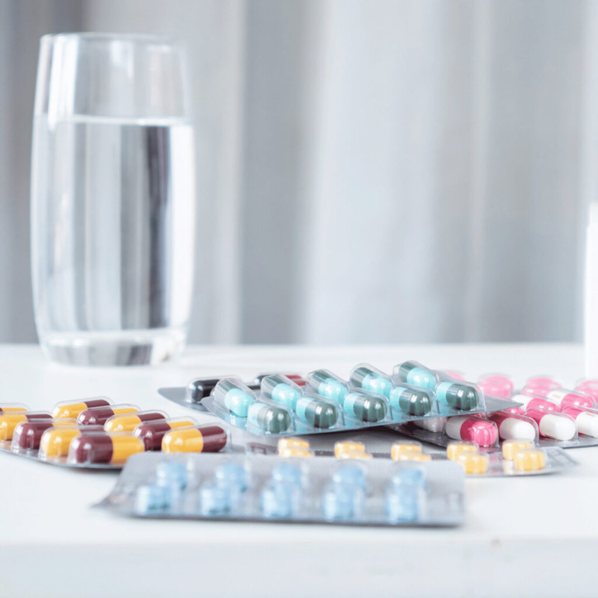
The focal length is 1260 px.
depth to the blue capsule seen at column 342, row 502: 30 cm
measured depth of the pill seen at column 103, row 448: 34 cm
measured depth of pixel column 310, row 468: 32 cm
